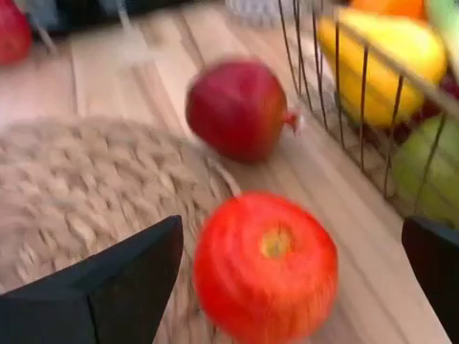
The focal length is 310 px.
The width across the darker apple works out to 3.0 in.
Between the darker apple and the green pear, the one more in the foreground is the green pear.
